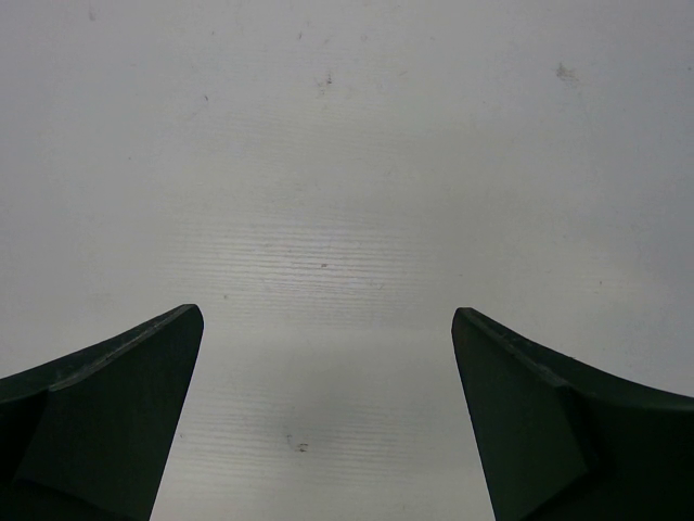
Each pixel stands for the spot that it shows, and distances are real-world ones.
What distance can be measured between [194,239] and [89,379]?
0.242 metres

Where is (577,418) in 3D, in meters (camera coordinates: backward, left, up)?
(-0.075, -0.042, -0.027)

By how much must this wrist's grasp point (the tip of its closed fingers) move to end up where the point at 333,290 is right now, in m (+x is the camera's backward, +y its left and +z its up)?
(-0.164, 0.001, 0.000)

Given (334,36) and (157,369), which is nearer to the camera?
(157,369)

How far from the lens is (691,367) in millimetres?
321

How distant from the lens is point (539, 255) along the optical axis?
326 millimetres

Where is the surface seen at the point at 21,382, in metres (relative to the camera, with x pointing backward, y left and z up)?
(-0.078, 0.060, -0.021)

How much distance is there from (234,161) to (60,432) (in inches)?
10.75

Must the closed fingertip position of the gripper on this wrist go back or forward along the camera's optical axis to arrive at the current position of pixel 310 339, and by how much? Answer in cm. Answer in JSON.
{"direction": "forward", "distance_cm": 15.8}

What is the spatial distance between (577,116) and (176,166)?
0.322 metres

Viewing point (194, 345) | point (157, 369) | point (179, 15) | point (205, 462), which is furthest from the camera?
point (179, 15)

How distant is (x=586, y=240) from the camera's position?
330 millimetres

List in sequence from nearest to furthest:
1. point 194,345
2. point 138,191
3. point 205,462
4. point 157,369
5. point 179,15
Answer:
point 157,369 < point 194,345 < point 205,462 < point 138,191 < point 179,15

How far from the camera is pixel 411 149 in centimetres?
33.1

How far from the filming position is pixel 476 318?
0.131 metres

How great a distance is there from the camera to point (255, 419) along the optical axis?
0.978 ft

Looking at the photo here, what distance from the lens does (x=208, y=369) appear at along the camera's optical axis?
0.300m

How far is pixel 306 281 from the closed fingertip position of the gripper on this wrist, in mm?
165

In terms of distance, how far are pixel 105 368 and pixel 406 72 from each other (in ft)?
1.064

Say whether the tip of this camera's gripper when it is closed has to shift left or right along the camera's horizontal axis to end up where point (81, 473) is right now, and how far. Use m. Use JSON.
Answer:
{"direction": "left", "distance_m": 0.044}

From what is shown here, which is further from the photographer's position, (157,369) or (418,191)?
(418,191)

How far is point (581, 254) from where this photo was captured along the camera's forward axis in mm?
328

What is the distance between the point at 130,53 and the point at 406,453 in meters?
0.367

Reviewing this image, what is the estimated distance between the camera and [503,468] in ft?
0.348

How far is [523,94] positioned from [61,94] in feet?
1.191

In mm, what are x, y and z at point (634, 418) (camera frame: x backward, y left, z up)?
(-60, -42, -22)
